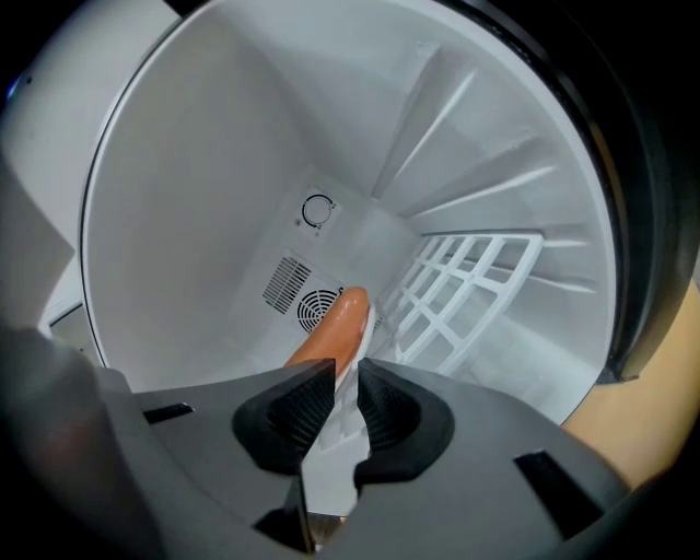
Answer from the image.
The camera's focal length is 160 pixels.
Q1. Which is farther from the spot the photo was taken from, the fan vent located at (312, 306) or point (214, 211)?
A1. the fan vent located at (312, 306)

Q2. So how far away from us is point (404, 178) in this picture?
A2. 11.1 cm

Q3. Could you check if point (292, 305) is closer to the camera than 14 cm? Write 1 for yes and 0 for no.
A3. 0

